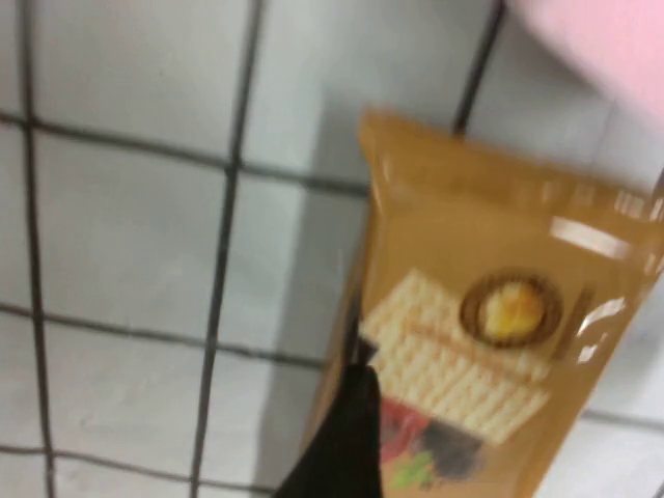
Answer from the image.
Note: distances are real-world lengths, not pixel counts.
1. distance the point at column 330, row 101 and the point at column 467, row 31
Approximately 28 mm.
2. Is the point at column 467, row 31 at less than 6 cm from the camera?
no
